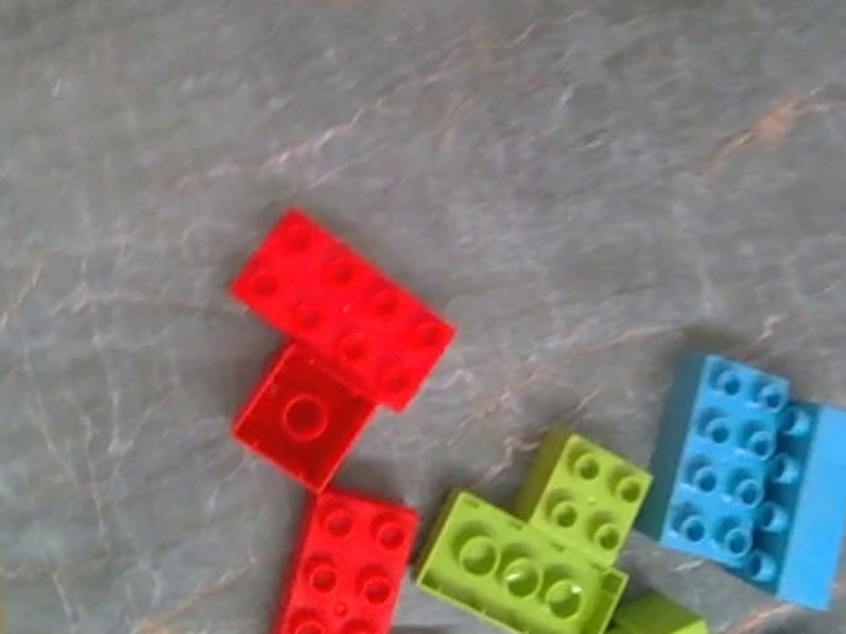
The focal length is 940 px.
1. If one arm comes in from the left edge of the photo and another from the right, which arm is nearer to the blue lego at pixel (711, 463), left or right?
right
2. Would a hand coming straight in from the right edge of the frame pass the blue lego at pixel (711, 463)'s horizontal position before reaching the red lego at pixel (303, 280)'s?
yes
